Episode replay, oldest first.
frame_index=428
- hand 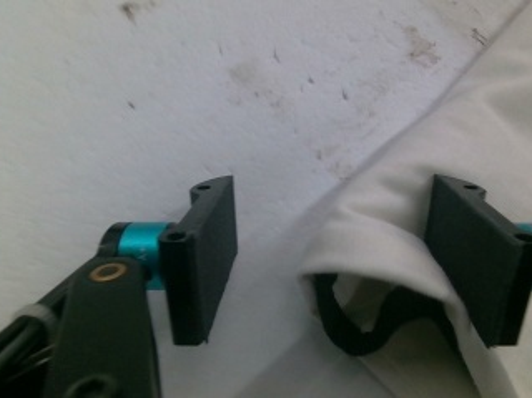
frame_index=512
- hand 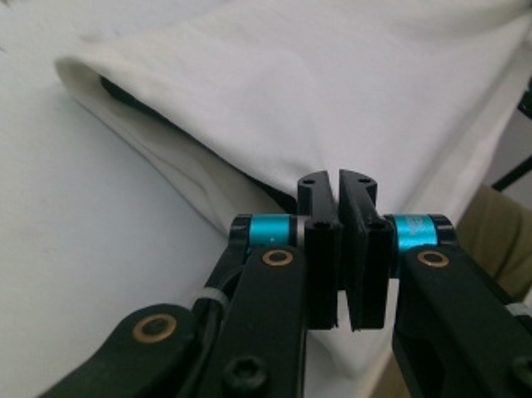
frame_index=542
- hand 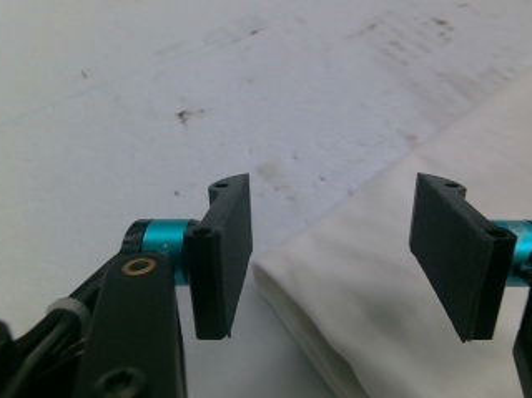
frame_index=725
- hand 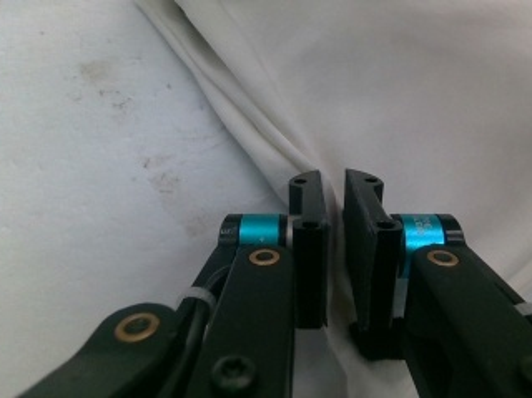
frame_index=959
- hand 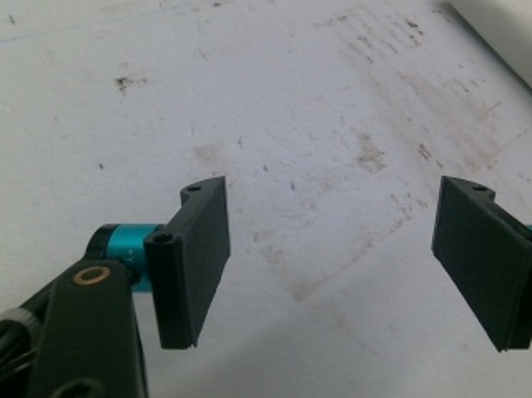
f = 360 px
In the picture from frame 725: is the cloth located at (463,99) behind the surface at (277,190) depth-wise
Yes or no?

Yes.

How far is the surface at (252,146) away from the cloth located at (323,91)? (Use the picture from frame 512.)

Approx. 2.9 in.

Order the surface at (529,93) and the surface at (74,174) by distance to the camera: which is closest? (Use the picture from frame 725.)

The surface at (74,174).

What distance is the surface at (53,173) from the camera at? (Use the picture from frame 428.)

Approx. 4.6 in.

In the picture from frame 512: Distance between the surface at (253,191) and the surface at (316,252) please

Approx. 3.3 in.

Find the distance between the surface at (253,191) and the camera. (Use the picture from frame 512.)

Approx. 6.5 in.

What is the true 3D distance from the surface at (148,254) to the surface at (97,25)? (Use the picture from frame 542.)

Approx. 7.4 in.

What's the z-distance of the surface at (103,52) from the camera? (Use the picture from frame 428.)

Approx. 5.3 in.

